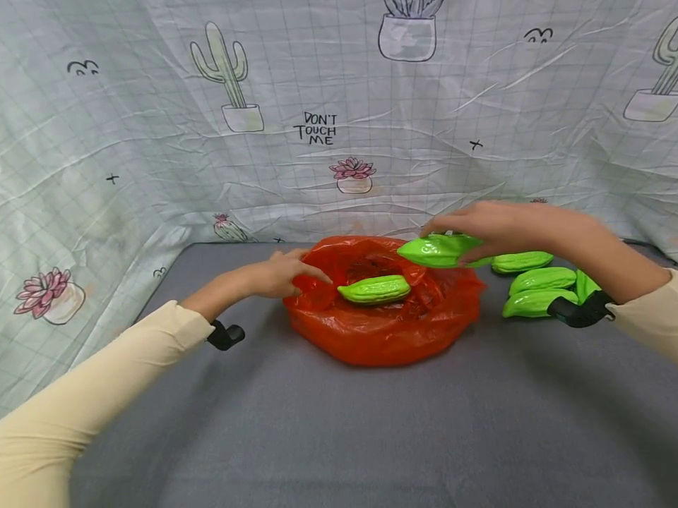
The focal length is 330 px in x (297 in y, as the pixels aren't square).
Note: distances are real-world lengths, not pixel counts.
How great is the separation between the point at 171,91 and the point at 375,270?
1.477ft

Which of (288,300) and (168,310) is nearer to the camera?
(168,310)

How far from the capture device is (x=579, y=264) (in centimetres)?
29.0

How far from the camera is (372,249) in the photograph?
0.56 m

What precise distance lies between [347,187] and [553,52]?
387mm

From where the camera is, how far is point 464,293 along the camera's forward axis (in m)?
0.47

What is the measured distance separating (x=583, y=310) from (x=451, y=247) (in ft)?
0.53

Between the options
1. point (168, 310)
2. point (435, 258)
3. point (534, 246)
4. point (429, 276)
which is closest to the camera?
point (534, 246)

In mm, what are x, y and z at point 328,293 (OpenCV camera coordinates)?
(-17, 77, 586)

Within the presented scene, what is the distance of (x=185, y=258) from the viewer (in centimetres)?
74.9

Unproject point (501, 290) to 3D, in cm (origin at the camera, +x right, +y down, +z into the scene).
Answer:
(29.5, 7.3, 57.8)

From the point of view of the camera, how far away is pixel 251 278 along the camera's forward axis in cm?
42.3

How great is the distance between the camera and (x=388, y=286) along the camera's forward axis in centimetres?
56.0

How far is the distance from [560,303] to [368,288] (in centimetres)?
29.5

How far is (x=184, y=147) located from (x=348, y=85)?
29.9cm

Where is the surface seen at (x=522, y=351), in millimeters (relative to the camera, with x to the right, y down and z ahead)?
(287, 169, 494)

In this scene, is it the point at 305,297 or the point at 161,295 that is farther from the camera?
the point at 161,295

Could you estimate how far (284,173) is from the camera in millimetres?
621

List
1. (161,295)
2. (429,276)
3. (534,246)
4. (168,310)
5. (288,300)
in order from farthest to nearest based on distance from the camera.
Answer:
(161,295) > (429,276) > (288,300) > (168,310) > (534,246)

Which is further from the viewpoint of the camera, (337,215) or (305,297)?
(337,215)

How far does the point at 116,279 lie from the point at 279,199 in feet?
1.03

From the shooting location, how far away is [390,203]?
655mm

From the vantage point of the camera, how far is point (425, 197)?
2.084 ft
